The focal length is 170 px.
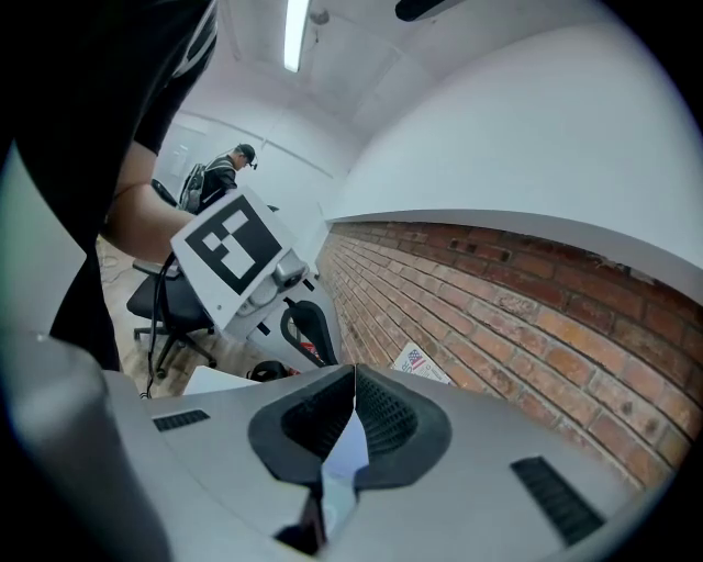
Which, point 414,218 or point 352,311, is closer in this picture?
point 414,218

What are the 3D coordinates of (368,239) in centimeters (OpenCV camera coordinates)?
(10.6, -33.1, 126.7)

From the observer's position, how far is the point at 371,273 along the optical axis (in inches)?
40.44

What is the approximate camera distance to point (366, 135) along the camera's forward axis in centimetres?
244.7

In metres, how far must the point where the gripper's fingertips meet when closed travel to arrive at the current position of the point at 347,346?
0.894

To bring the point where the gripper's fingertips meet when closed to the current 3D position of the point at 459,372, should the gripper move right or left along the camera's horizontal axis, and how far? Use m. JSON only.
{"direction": "right", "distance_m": 0.301}

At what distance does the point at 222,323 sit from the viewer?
91 millimetres

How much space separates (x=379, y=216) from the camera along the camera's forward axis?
99.8 cm

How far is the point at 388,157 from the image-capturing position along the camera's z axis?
3.898ft

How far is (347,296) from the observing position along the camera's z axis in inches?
46.88

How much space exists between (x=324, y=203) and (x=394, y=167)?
1.857m

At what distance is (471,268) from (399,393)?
1.831 feet

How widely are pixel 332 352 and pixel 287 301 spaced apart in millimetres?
79

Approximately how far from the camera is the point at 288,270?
132 millimetres

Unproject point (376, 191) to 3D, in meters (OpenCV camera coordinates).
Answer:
(0.153, -0.652, 1.102)

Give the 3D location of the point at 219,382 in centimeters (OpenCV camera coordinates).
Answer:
(-35.6, 26.3, 32.5)

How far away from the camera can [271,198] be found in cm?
230.9

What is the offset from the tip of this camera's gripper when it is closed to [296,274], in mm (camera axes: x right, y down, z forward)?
(-44, -60, 34)

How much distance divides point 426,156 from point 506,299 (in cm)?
76.5

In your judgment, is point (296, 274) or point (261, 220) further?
point (296, 274)

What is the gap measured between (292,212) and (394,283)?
234.0 centimetres

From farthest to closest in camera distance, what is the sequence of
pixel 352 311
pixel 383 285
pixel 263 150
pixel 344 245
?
pixel 263 150
pixel 344 245
pixel 352 311
pixel 383 285

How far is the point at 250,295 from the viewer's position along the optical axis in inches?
4.79

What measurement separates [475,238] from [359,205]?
0.993 meters

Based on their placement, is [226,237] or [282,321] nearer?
[226,237]

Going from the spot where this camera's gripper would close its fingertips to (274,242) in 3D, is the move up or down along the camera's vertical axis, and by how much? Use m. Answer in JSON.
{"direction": "up", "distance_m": 0.085}

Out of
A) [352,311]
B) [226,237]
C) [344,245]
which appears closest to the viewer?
[226,237]
